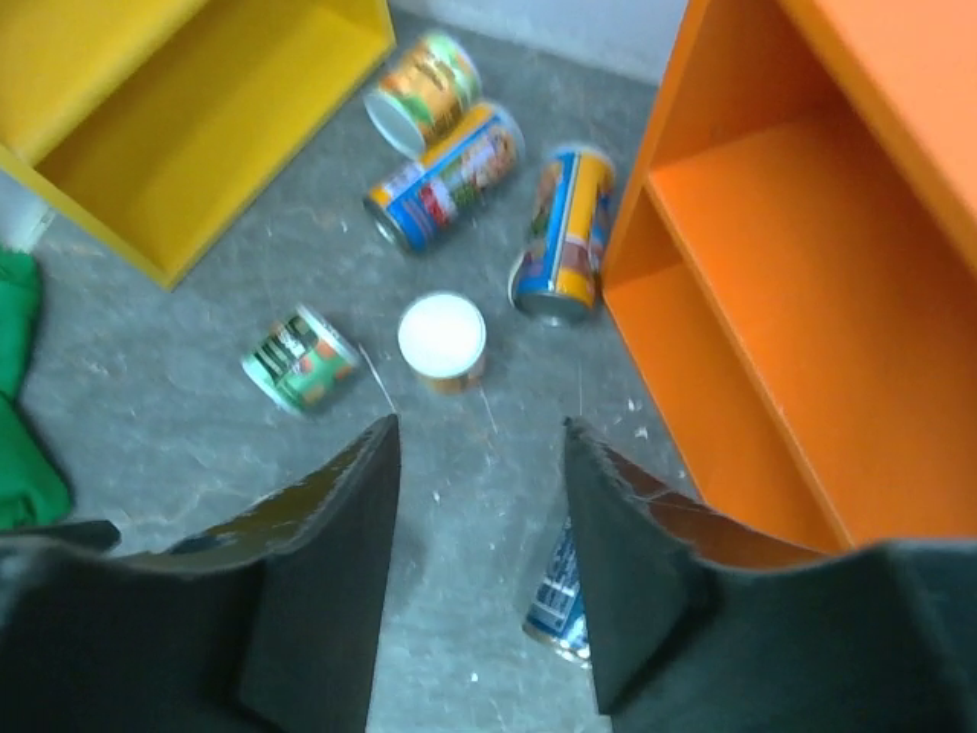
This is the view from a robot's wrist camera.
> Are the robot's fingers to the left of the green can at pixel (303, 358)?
No
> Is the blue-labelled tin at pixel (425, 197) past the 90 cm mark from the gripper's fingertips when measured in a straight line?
No
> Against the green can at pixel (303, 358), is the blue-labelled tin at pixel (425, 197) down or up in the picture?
Up
